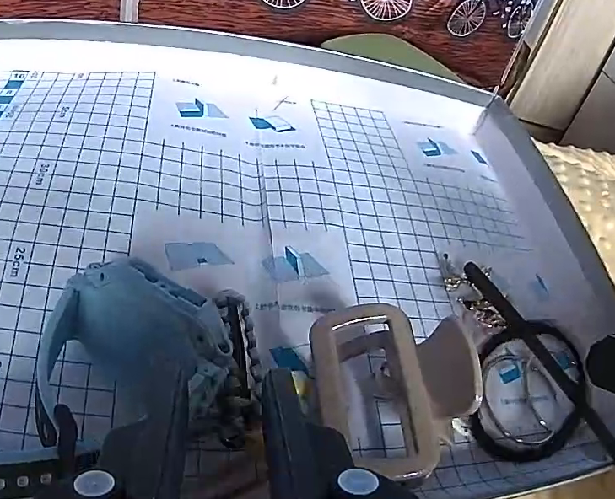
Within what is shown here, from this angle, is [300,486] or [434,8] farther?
[434,8]

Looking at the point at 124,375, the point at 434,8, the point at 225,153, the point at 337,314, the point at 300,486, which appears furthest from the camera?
the point at 434,8

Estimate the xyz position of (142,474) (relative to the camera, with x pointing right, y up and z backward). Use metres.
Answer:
(-0.027, -0.038, -0.078)

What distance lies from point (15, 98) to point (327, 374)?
0.218 meters

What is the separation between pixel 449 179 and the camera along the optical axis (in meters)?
0.297

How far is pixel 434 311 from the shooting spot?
0.229 meters

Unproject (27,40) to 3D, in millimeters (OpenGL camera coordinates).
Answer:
(-156, 123, -249)

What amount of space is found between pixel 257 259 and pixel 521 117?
1141mm

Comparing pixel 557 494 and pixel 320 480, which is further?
pixel 557 494

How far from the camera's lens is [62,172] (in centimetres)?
21.4

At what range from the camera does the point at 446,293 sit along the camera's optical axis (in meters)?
0.238

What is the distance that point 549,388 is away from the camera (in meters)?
0.221

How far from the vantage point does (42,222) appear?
0.194m

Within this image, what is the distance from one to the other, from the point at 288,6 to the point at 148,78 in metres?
0.555

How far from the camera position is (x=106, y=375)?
16.0 centimetres

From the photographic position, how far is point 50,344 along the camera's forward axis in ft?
0.404

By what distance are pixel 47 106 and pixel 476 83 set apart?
3.178ft

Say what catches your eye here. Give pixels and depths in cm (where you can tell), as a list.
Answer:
- black hair tie (528, 392)
- blue-grey watch (132, 324): 14.3 cm
- black braided bracelet (237, 341)
